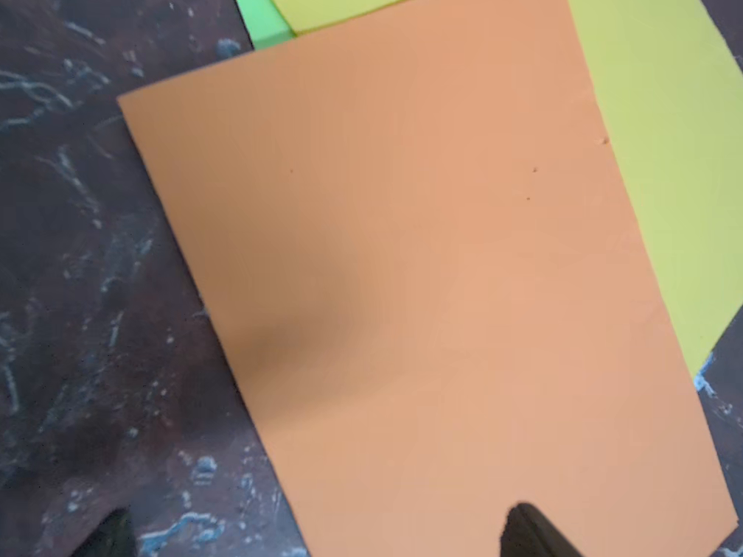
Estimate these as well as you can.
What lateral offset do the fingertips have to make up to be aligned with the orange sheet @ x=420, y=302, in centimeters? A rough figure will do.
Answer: Just about 3 cm right.
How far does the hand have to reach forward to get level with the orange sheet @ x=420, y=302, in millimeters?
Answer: 65 mm more.
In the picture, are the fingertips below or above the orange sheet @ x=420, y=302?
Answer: In the picture, the fingertips are below the orange sheet @ x=420, y=302.
